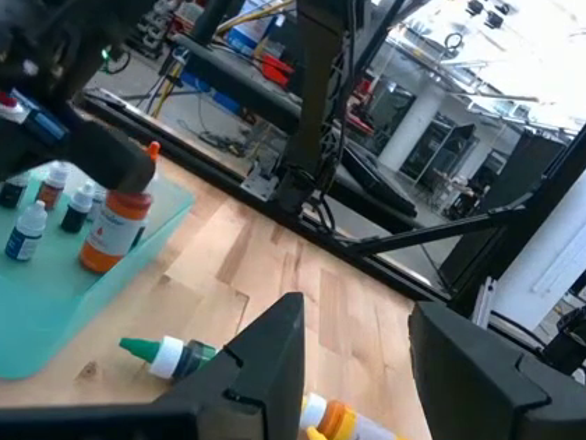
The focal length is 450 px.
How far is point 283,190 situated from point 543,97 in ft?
14.018

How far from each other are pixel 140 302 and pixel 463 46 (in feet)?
15.206

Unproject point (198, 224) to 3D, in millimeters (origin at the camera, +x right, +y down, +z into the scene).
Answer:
(-107, 5, 529)

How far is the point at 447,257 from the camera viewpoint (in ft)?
2.626

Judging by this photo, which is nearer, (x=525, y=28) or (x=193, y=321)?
(x=193, y=321)

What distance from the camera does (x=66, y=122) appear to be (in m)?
0.288

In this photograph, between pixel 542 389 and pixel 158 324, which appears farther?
pixel 158 324

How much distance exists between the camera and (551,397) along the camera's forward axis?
0.193 ft

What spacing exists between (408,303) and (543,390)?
2.002 feet

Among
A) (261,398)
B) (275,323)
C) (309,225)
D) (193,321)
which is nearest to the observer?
(261,398)

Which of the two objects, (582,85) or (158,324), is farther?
(582,85)

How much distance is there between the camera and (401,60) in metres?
4.322

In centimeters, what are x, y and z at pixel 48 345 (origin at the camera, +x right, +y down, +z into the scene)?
(-13.3, 6.9, 25.1)

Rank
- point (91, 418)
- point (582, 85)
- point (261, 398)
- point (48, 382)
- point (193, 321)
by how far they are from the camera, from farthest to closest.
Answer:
1. point (582, 85)
2. point (193, 321)
3. point (48, 382)
4. point (261, 398)
5. point (91, 418)

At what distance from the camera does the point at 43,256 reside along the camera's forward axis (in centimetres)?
36.8

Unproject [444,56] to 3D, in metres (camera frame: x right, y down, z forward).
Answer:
(1.476, -1.586, 4.349)

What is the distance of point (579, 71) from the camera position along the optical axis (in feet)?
13.008

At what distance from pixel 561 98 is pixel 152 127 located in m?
4.386

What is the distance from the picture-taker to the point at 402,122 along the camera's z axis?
14.219ft

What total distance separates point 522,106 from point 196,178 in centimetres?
425.7

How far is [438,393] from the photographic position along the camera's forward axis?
8.5 centimetres

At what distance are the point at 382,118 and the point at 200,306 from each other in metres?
4.233

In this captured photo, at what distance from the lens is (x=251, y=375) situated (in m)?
0.066
